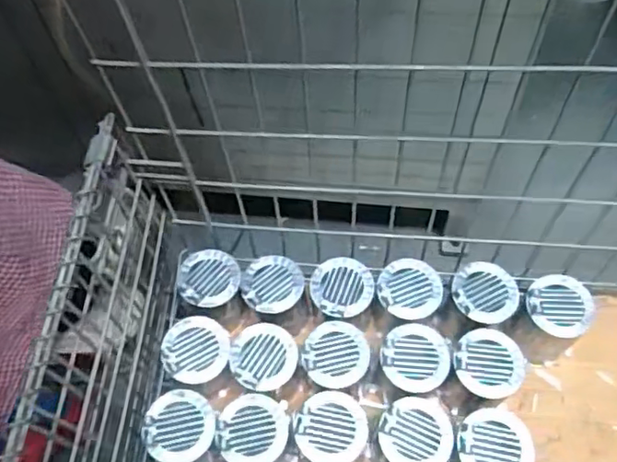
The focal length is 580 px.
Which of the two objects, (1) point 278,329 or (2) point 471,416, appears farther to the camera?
(1) point 278,329

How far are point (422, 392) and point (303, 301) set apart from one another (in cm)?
21.4

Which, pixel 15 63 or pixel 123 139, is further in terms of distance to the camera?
pixel 15 63

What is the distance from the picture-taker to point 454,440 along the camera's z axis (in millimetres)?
687

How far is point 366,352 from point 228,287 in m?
0.207

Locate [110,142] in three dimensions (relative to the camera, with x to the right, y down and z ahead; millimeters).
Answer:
(-218, -98, 642)

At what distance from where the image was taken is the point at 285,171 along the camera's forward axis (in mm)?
949

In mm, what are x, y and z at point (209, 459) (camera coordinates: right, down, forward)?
(-130, 300, 760)

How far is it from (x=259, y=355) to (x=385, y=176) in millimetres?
368

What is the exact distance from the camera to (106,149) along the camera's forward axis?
25.35 inches

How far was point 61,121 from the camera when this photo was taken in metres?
0.845

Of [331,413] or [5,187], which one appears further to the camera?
[331,413]

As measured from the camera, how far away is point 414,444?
2.253 ft

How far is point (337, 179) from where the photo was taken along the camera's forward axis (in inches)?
37.59

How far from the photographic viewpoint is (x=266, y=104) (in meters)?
0.828

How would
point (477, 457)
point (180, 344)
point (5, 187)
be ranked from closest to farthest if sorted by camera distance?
1. point (5, 187)
2. point (477, 457)
3. point (180, 344)

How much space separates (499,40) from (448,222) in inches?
15.32

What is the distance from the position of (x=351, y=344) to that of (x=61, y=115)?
525 millimetres

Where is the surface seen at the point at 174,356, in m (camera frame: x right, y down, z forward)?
(-0.171, 0.161, 0.742)

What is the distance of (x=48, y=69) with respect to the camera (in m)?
0.782

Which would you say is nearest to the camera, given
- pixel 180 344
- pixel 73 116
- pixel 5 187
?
pixel 5 187

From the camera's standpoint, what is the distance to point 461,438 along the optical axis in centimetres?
68.6
